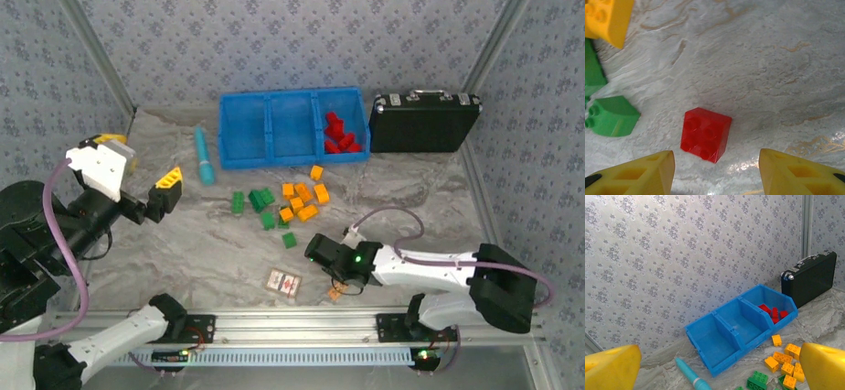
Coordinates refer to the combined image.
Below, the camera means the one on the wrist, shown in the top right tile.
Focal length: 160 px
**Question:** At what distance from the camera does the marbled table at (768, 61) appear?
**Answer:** I'd estimate 11 cm.

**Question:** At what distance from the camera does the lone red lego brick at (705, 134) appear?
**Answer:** I'd estimate 11 cm.

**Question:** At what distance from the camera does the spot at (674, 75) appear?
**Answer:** I'd estimate 14 cm.

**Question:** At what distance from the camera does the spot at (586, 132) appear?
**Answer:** I'd estimate 21 cm.

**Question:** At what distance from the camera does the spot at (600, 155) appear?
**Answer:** I'd estimate 20 cm.

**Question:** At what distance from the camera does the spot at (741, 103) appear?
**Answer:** I'd estimate 12 cm.

